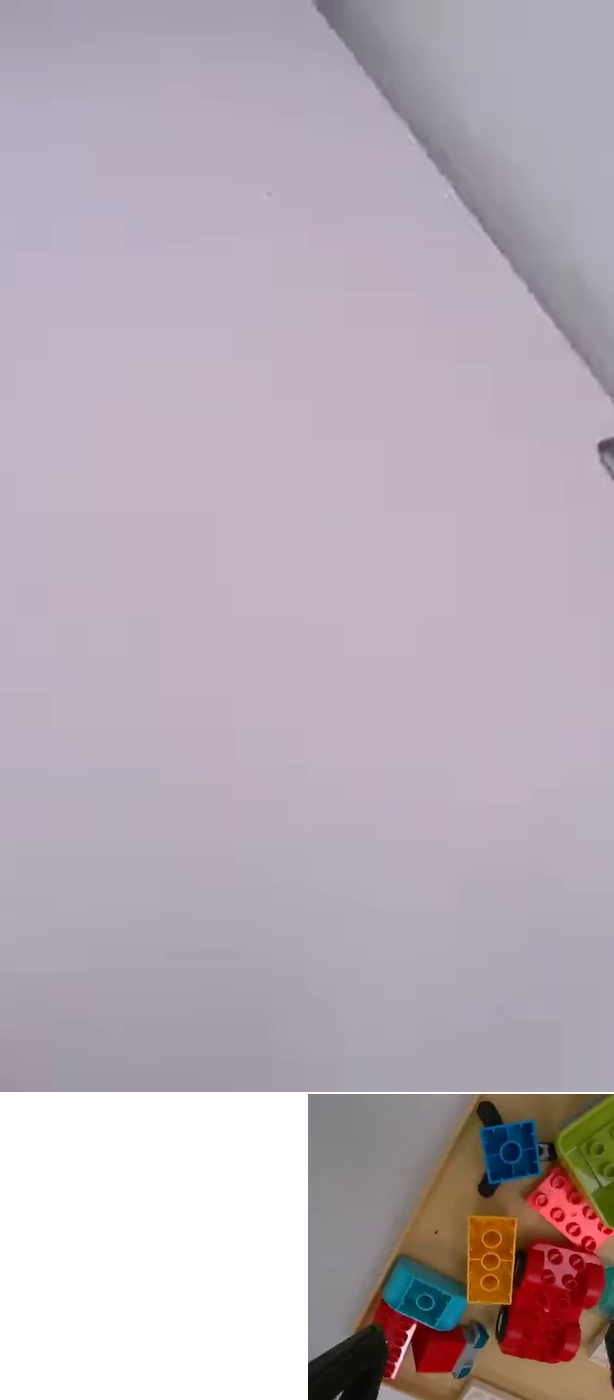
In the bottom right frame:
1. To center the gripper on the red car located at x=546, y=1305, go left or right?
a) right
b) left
a
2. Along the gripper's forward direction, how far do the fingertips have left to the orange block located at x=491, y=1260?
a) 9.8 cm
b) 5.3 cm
a
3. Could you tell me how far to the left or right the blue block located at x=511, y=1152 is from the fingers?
0.9 cm to the right
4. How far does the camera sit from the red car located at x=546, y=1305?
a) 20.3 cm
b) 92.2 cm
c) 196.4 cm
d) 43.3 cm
a
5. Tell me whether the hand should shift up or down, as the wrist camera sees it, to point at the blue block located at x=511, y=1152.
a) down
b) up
b
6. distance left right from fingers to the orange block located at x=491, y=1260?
0.4 cm to the left
